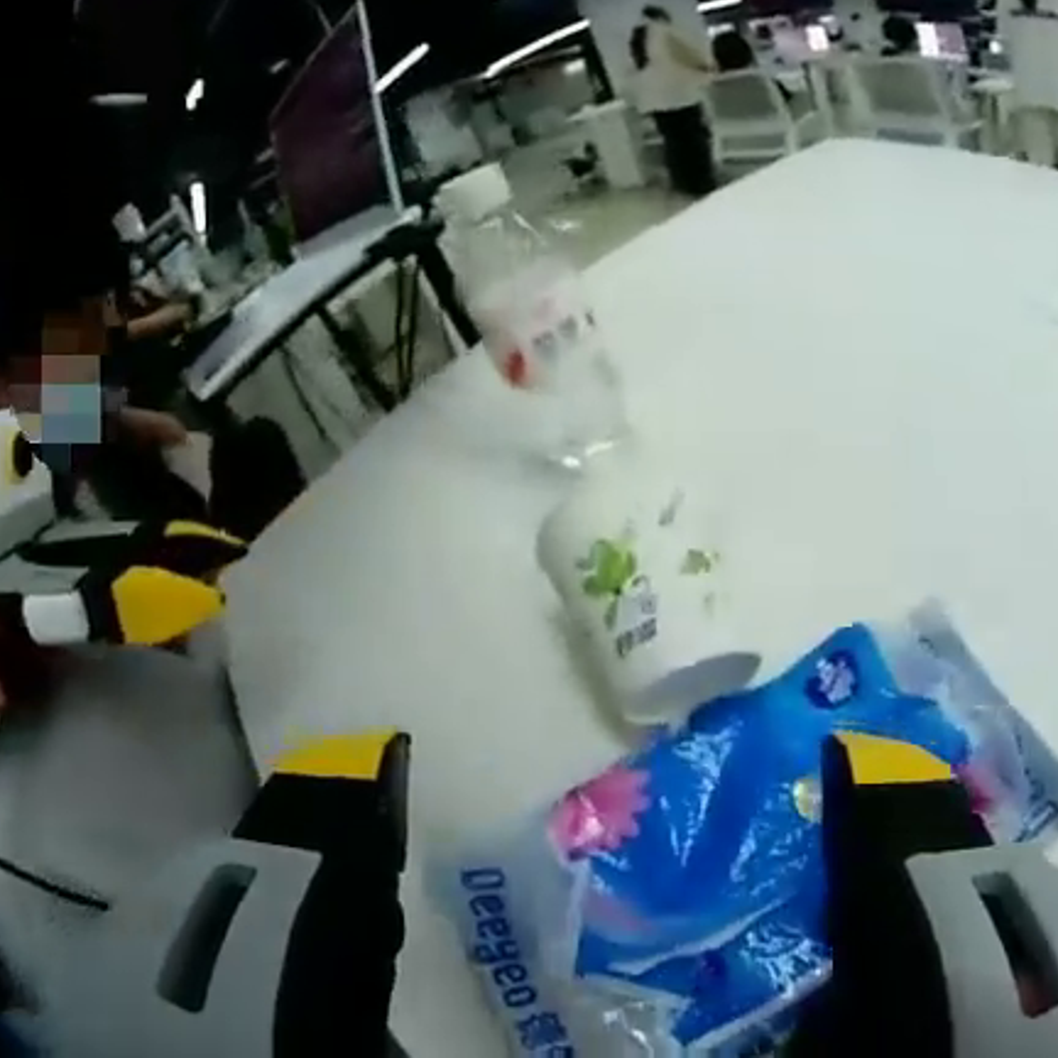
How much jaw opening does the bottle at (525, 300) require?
It's about 5.5 cm across.

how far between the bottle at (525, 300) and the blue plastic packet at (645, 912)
Roughly 24.9 cm.

